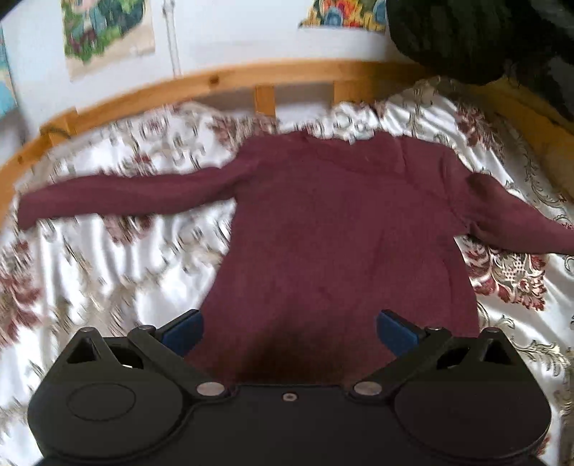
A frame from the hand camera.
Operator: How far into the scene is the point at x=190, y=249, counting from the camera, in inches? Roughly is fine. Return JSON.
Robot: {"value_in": 14}
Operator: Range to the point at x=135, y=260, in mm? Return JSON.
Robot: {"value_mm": 337}
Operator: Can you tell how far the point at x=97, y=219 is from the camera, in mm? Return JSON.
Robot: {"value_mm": 329}
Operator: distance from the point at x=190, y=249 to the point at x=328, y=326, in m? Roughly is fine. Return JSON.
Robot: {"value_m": 0.22}
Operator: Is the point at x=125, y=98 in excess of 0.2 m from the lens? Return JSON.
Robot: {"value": true}
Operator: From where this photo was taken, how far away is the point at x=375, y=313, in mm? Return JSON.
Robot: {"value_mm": 258}
